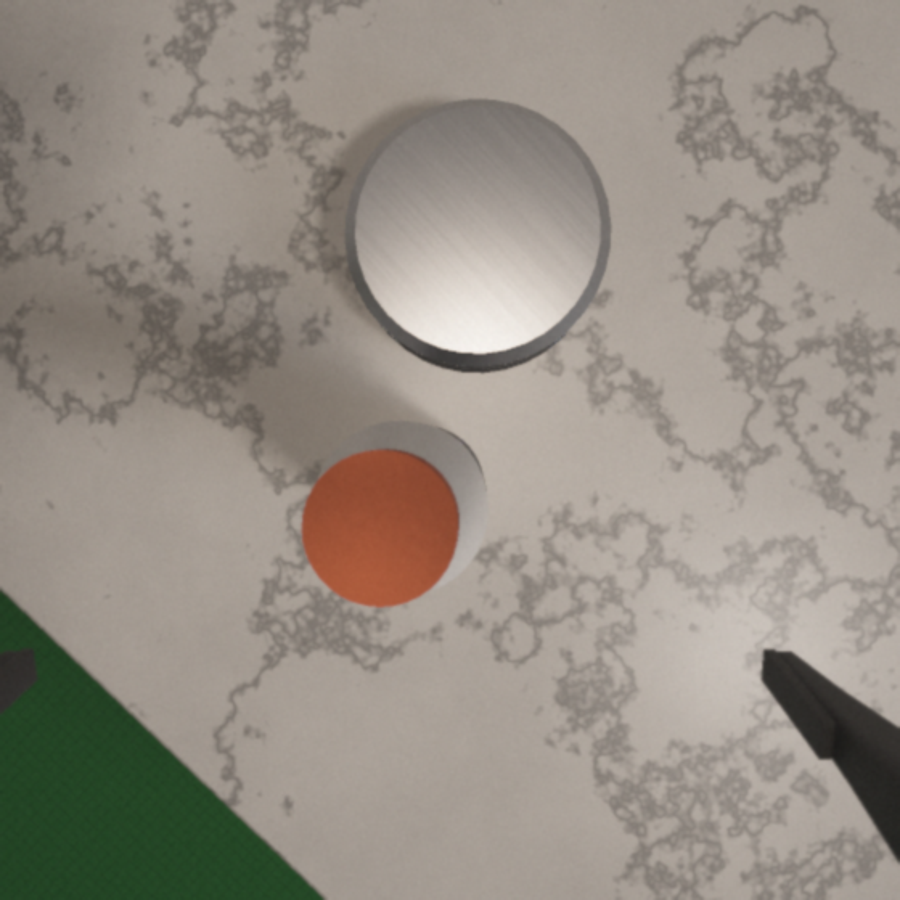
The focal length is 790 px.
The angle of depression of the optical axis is 88 deg.
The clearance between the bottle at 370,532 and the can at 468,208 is 0.8 inches.
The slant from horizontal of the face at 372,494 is 0 deg.
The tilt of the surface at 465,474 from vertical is 17 deg.
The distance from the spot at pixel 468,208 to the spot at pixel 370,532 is 5.3 inches.
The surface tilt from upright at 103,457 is 90 deg.
